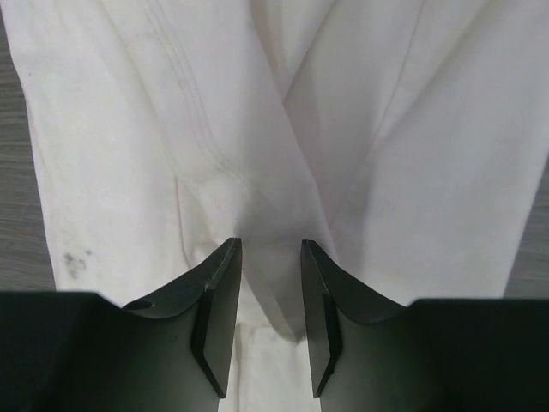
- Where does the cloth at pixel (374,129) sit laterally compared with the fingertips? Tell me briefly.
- About 42 mm to the right.
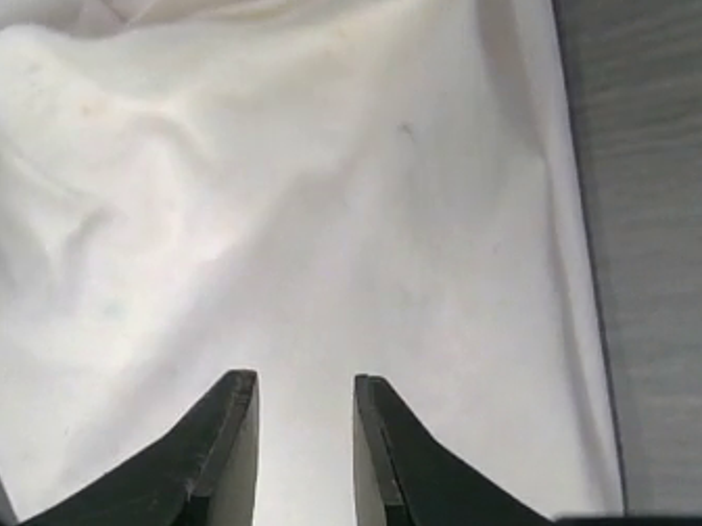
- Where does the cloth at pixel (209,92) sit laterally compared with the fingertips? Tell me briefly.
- About 28 mm to the left.
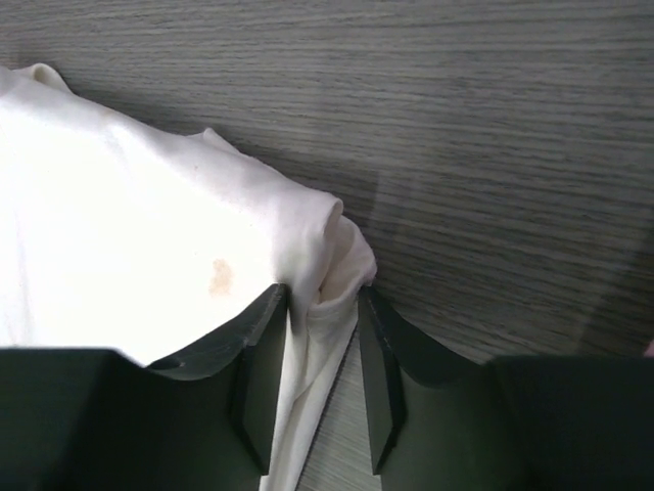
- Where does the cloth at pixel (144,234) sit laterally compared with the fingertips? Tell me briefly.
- About 85 mm to the left.
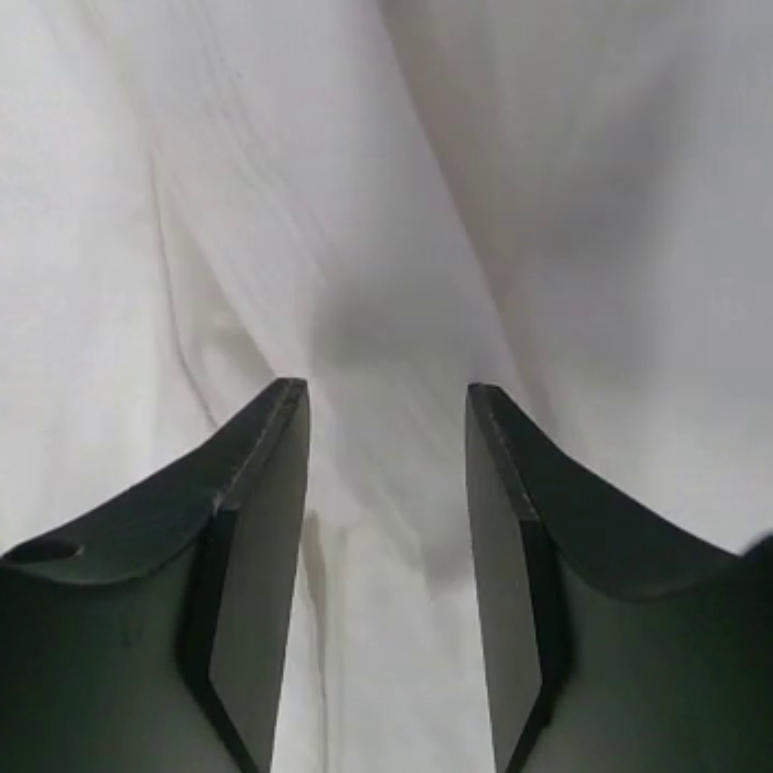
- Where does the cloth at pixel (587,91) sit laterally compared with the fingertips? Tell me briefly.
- About 35 mm to the right.
